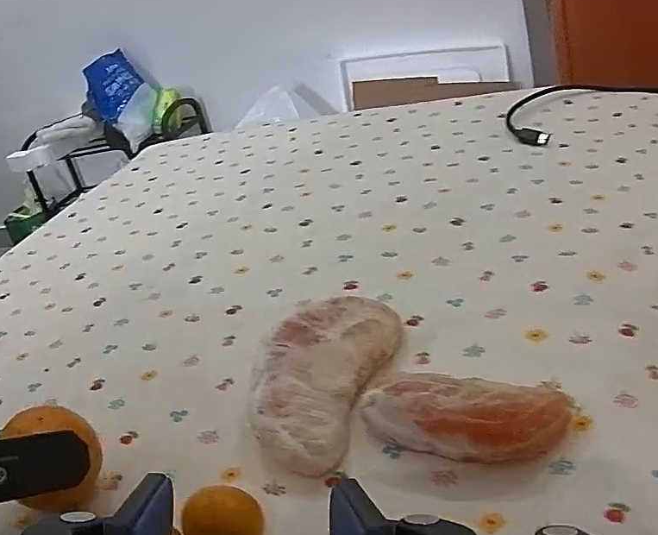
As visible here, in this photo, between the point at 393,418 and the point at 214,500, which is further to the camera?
the point at 393,418

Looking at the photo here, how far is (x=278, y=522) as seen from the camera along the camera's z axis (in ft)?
0.63

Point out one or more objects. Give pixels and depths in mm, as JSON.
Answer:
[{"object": "small orange", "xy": [223, 525], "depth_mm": 172}]

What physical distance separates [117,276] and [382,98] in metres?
1.48

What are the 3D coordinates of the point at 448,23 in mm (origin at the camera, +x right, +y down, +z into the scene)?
(334, -664, 1653)

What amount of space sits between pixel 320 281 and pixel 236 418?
0.10 m

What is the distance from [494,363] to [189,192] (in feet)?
0.99

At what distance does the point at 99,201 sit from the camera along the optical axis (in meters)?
0.51

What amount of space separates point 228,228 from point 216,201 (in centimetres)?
5.2

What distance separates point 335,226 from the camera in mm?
370

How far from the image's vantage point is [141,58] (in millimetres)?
1977

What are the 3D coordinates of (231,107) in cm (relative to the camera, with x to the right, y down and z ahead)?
(-29.7, -50.8, 197.9)

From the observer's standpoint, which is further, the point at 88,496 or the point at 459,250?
the point at 459,250

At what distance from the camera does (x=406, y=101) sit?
172.1 cm

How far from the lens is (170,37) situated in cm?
191.1

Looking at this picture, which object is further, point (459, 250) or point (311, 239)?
point (311, 239)

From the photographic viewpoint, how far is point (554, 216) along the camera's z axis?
326 millimetres

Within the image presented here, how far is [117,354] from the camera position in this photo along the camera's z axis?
29.8cm
